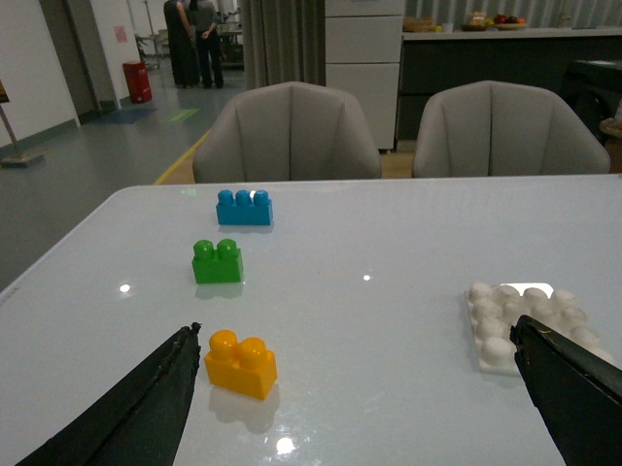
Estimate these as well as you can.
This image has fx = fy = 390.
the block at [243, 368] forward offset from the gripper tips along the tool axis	0.18 metres.
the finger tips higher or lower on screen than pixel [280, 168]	Lower.
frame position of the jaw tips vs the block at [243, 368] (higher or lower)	Higher.
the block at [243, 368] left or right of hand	Left.
